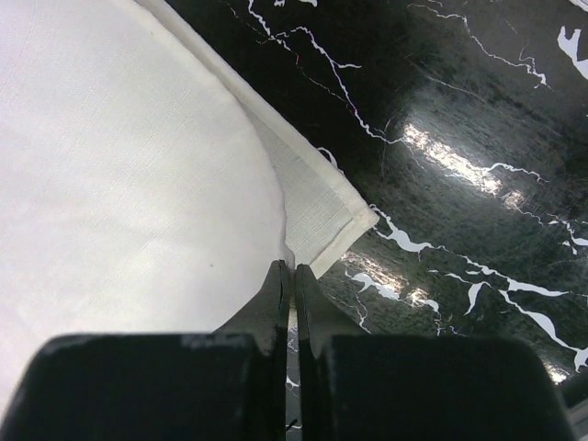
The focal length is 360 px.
Is the point at 453,175 nearer to the camera than the point at 317,252, or the other way round?
(A) the point at 317,252
(B) the point at 453,175

(B) the point at 453,175

Is the point at 96,119 nearer to the camera than the point at 471,77, or the other way round?
(A) the point at 96,119
(B) the point at 471,77

(B) the point at 471,77

Report the depth value at the point at 297,122.
(A) 18 cm
(B) 8 cm
(C) 12 cm

(A) 18 cm

How far back from the lens is the point at 146,67?
(A) 8 cm
(B) 18 cm

(B) 18 cm

Guess how far the point at 535,108 is from the lens.
(A) 10 cm
(B) 37 cm
(C) 15 cm
(D) 24 cm

(C) 15 cm

Please determine how far apart the point at 453,175 and the point at 96,119 are.
(A) 196 cm
(B) 41 cm
(C) 90 cm
(D) 19 cm

(D) 19 cm

